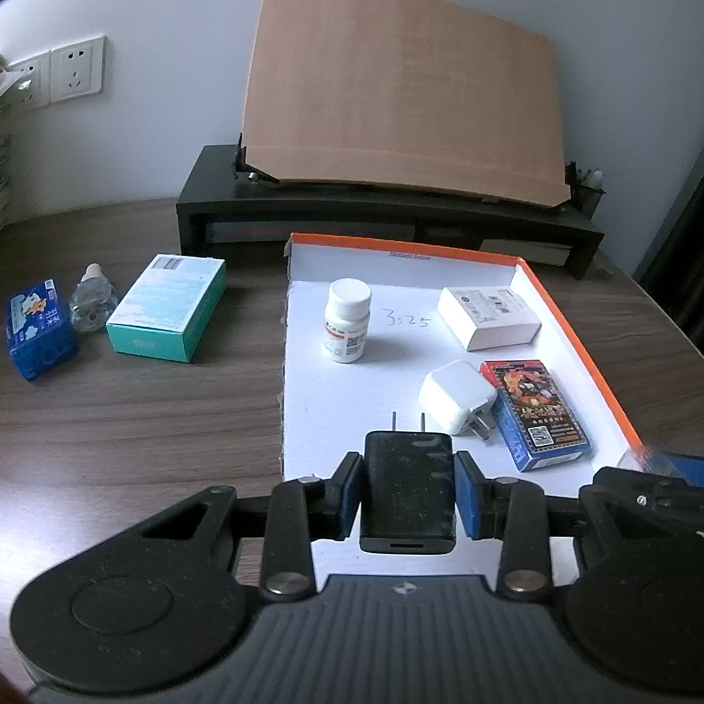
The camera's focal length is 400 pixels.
### A laser rangefinder at the camera fires one pulse that strikes both the black adapter and the white charger. Does the reflection off the black adapter come back later?
a. yes
b. no
b.

### If arms enter from the left and right edges of the photo and the nearer arm always does the grasp, should the right arm take the white box located at 486,316?
a. yes
b. no
a.

### Sliding the white charger away from the white pill bottle located at 348,309? Push it left or right, as the camera sees it?
a. left
b. right
b.

### If both were identical tools, which would look larger to this wrist camera, the black adapter or the white pill bottle located at 348,309?
a. the white pill bottle
b. the black adapter
b.

### In the camera's view, should the gripper head left or right to get from the white charger to the white pill bottle located at 348,309?
a. left
b. right
a.

